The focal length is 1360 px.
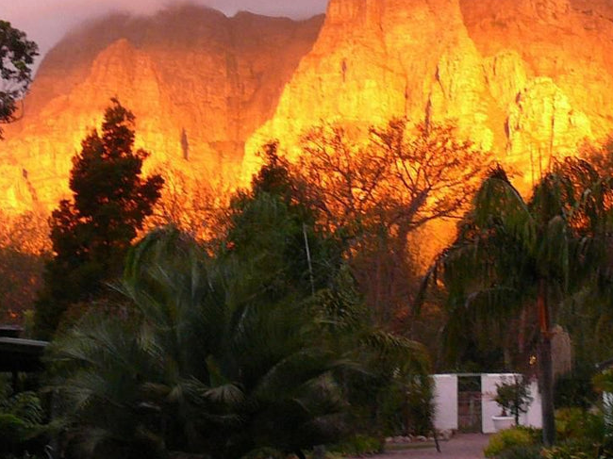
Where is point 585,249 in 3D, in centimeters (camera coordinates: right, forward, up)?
(377, 1834, -27)

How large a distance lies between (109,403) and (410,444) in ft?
69.6

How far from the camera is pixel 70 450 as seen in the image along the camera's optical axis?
1336 centimetres

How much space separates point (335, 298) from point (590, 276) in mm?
6785

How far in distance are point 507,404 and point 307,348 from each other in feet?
67.6

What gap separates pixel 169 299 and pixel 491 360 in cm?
3468

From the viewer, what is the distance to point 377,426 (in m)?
29.1

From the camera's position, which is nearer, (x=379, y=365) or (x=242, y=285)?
(x=242, y=285)

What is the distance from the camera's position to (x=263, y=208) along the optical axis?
85.7 ft

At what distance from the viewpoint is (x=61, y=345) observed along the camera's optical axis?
13.5m

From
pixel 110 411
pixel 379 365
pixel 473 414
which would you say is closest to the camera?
pixel 110 411

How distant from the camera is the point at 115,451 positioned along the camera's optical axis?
517 inches

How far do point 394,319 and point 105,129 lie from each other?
10.4 m

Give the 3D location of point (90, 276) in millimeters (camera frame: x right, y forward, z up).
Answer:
(-5654, 35780, -1225)

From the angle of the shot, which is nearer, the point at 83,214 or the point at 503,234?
the point at 503,234

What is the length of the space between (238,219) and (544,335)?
998 centimetres

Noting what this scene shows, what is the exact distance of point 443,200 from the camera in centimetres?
4419

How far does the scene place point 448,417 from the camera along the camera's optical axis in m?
40.0

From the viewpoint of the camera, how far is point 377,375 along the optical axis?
46.2 ft

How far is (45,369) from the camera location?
18138 mm

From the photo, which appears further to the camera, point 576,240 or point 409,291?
point 409,291

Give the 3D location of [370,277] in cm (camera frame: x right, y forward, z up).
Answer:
(201, 4284, -151)

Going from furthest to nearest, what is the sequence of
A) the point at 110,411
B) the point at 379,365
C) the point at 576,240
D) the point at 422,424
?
the point at 422,424
the point at 379,365
the point at 576,240
the point at 110,411
